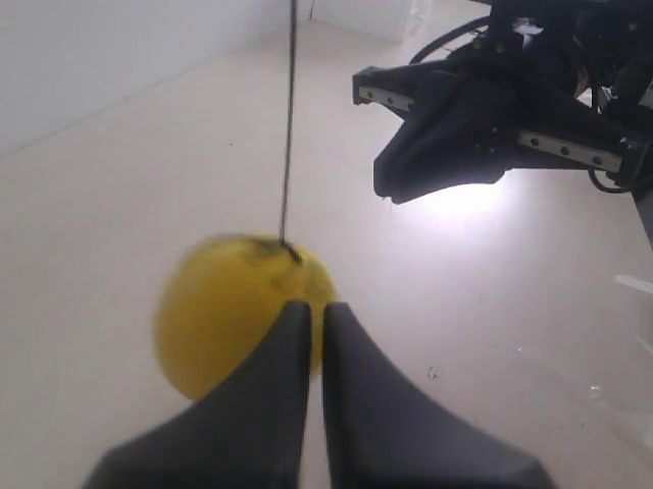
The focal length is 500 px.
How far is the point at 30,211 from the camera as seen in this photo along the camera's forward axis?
18.01 inches

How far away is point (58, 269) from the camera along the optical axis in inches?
15.99

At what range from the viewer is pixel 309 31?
1.091 meters

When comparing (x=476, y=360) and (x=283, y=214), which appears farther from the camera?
(x=283, y=214)

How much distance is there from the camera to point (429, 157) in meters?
0.261

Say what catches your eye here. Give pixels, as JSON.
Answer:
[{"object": "ball", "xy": [230, 315]}]

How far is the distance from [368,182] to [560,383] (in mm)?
298

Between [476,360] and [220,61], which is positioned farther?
[220,61]

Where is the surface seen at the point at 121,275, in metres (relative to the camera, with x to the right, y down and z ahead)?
(-0.165, 0.044, 0.411)

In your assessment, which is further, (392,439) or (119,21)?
(119,21)

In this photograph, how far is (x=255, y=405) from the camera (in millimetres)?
78

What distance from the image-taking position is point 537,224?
0.579 meters

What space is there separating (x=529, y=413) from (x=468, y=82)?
0.806ft

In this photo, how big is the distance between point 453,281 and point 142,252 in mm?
283

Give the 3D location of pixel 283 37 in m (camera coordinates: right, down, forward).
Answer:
(-0.084, -0.373, 1.017)

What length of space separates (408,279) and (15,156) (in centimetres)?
42.0

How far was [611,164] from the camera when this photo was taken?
230 millimetres

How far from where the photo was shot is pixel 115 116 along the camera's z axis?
24.87 inches
